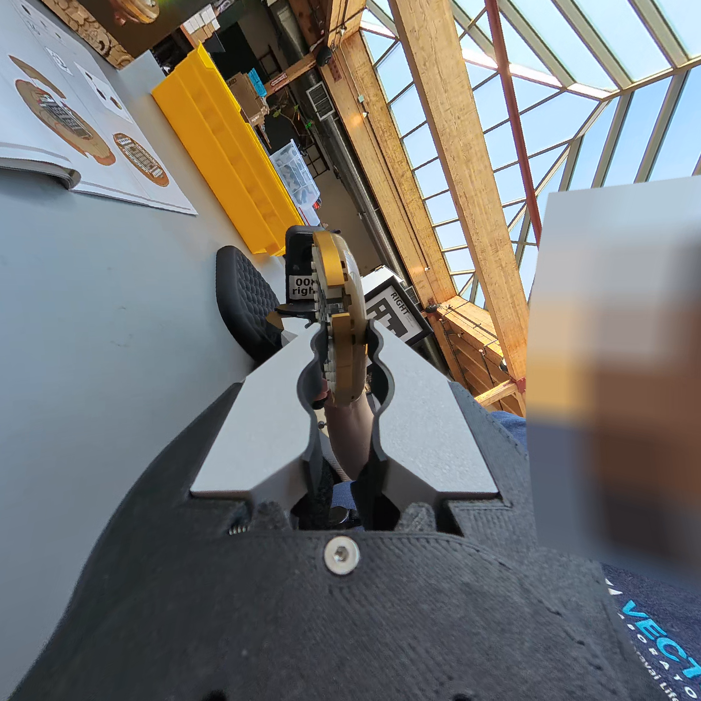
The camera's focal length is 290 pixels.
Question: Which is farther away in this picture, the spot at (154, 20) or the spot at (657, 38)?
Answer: The spot at (657, 38).

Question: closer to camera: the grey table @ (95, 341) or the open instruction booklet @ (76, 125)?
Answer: The grey table.

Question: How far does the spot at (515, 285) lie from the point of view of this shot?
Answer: 4961 millimeters.

